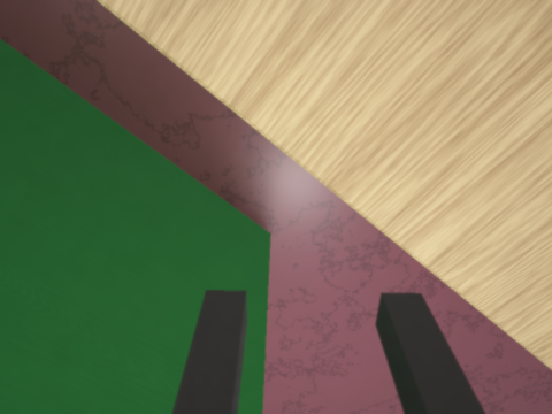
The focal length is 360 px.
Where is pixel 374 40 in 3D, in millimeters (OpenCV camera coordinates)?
(43, -72, 157)

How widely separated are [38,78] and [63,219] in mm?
405

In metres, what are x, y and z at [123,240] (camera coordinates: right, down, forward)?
(-0.242, 0.054, 0.578)

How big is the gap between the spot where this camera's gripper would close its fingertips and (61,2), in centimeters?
89.5

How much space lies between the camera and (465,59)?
0.525ft

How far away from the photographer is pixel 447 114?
171 millimetres

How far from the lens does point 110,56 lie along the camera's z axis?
77.9cm

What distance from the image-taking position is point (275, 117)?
173 millimetres

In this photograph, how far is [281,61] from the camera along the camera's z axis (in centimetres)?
16.2

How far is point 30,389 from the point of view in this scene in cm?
35.0

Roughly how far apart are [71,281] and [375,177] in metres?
0.432

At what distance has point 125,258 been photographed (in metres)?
0.555

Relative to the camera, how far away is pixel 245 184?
2.972 feet

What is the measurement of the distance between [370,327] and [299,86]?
1072 mm

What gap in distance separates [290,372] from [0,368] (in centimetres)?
99.0

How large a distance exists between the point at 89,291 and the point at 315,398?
1.035m

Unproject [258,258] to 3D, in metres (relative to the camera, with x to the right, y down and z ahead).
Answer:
(-0.040, 0.117, 0.826)

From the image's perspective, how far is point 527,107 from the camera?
0.169 metres

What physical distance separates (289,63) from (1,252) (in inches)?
17.32
